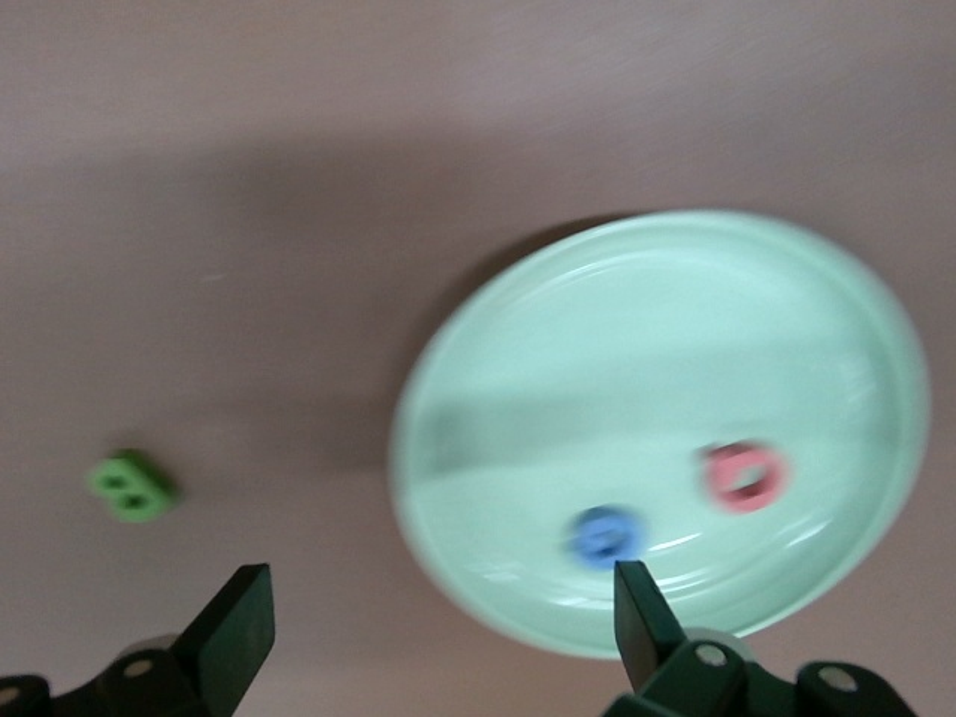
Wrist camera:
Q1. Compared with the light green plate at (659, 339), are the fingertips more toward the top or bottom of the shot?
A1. bottom

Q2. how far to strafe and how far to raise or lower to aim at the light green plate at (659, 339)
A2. 3.2 inches right; 2.4 inches up

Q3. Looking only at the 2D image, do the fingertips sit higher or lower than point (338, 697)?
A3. higher

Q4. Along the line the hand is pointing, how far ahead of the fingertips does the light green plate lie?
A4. 2.7 inches

